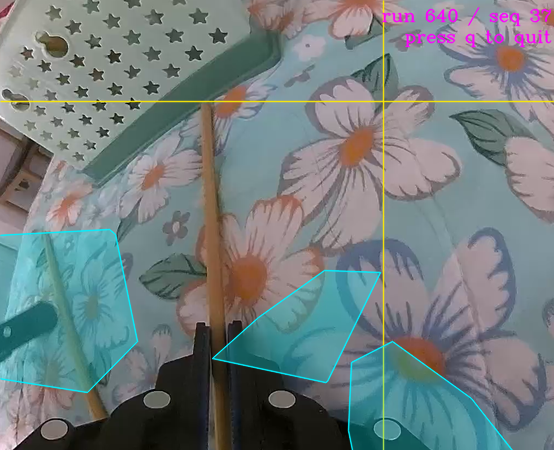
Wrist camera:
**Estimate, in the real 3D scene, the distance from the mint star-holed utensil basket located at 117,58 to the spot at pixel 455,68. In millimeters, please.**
180 mm

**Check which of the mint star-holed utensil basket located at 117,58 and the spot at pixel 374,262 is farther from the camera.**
the mint star-holed utensil basket located at 117,58

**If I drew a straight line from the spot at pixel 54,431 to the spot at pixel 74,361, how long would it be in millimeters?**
120 mm

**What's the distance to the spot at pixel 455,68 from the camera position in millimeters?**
116 mm

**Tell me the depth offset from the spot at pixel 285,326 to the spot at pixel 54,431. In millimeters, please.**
-54 mm

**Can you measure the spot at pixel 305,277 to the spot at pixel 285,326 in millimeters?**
17 mm

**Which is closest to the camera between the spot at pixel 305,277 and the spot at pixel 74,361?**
the spot at pixel 305,277

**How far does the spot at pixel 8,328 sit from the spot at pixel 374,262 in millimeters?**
206 mm

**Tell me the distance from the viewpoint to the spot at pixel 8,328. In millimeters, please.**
150 mm

